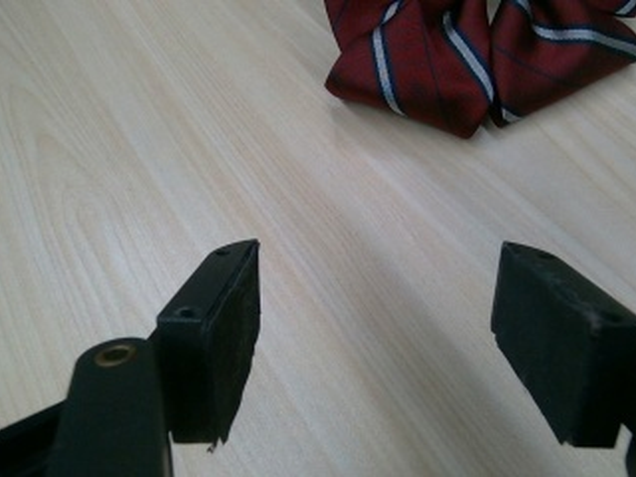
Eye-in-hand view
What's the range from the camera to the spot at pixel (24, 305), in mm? The camera is 196 millimetres from the spot at pixel (24, 305).
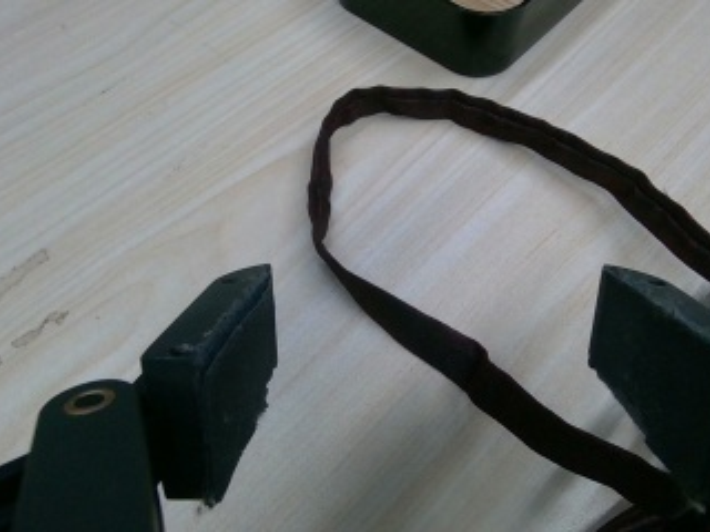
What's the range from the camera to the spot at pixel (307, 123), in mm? The camera is 196 millimetres from the spot at pixel (307, 123).
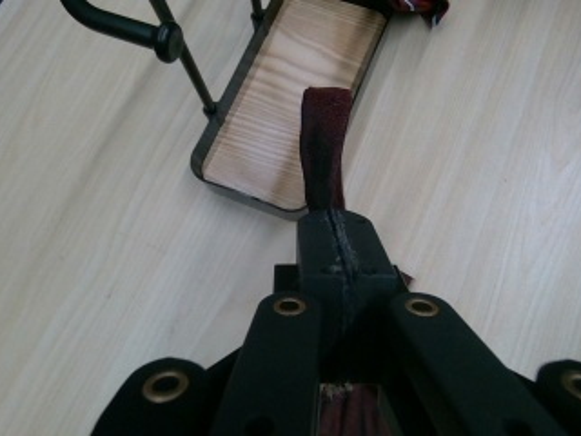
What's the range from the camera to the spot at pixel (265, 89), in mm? The camera is 324 millimetres from the spot at pixel (265, 89).
